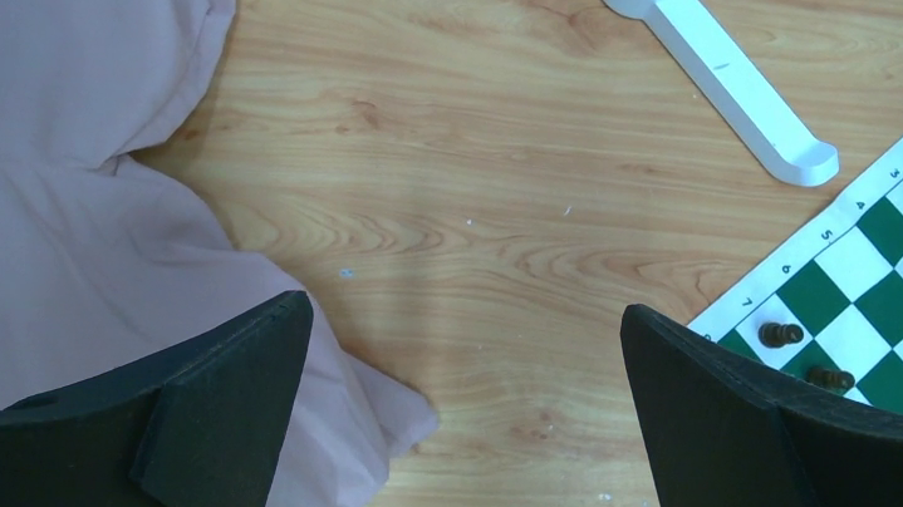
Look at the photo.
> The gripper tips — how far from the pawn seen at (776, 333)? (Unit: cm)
26.4 centimetres
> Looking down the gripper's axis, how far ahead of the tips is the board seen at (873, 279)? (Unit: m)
0.133 metres
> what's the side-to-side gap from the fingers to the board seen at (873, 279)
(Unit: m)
0.267 metres right
